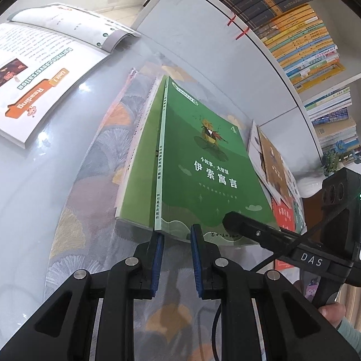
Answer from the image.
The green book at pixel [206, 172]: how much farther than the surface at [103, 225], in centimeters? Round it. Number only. 5
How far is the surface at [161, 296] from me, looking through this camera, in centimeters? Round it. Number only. 13
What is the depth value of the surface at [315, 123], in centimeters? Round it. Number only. 50
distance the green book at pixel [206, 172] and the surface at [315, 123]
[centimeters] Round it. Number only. 65
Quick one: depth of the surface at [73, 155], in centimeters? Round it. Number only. 13
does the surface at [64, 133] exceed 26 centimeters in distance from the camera No
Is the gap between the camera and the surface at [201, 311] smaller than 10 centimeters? No
